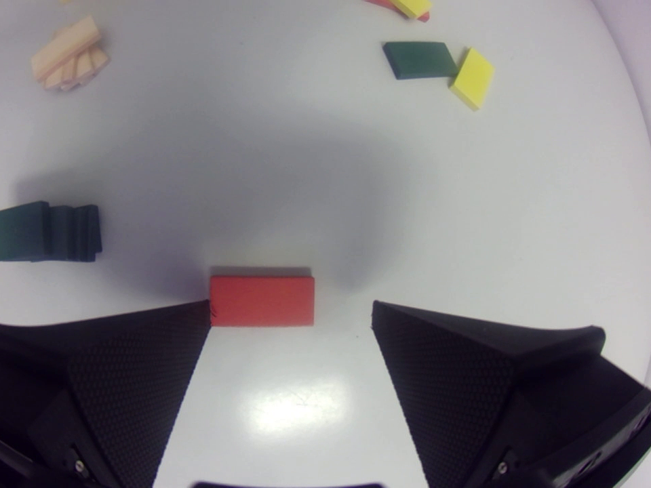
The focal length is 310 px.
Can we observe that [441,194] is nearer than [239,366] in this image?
No

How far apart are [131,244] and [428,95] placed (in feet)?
0.528

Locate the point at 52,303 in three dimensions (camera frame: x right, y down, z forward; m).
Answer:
(-0.126, 0.030, 0.102)

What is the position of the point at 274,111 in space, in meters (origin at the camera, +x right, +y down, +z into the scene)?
(-0.021, -0.058, 0.126)

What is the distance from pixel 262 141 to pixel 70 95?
0.348ft

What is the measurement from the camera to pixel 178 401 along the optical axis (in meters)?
0.084

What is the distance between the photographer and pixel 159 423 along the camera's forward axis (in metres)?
0.071

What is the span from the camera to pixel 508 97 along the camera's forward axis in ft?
0.529

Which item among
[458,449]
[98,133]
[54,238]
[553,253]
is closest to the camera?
[458,449]

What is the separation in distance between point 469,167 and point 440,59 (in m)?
0.063

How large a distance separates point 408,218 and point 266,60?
0.100 m

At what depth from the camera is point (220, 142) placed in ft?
0.397

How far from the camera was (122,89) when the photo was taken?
10.9 cm

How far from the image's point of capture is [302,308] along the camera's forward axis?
123 millimetres

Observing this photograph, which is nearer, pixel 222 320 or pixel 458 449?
pixel 458 449

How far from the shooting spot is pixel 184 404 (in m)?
0.118

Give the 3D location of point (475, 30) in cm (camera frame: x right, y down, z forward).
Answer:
(10.8, -14.3, 15.7)

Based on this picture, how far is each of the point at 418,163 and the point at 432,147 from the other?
0.013 meters

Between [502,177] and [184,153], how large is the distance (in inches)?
6.60

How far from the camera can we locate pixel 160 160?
0.115 metres

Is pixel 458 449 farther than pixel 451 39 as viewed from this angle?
No

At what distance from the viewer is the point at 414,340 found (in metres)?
0.082

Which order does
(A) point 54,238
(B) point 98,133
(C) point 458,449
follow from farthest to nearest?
(B) point 98,133
(A) point 54,238
(C) point 458,449
